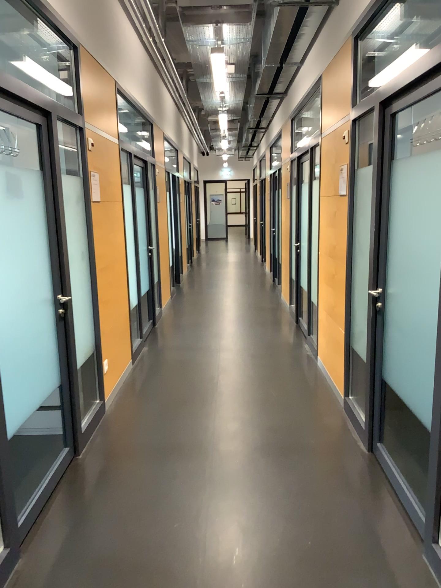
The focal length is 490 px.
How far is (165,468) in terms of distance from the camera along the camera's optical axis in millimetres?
2881

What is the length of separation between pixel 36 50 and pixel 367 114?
2.64 m

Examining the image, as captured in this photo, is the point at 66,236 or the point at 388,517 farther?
the point at 66,236

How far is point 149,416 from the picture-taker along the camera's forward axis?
3604 millimetres

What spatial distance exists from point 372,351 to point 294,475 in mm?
849

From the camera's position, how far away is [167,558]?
215cm

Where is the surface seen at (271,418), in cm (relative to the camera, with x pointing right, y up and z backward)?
(37, -94, -352)

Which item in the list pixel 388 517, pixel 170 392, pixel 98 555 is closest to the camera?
pixel 98 555

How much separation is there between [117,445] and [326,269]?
7.25 ft

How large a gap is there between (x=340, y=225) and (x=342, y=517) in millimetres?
2257

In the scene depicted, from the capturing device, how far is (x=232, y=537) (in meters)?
2.27

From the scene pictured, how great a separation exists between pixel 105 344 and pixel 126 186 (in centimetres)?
151

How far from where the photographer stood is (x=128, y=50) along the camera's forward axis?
4.87 m

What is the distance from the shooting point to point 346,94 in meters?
3.50

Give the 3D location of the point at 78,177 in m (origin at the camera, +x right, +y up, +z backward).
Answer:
(-0.95, 0.75, -3.30)

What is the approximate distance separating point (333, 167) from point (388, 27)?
3.52 ft

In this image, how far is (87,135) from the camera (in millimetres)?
3398

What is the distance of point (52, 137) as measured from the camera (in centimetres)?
276

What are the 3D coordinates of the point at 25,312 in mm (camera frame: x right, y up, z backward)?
(-957, -122, -2410)

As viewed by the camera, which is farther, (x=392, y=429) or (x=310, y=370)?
(x=310, y=370)

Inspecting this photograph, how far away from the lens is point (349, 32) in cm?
344

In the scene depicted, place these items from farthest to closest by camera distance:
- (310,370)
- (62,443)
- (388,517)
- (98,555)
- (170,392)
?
(310,370), (170,392), (62,443), (388,517), (98,555)
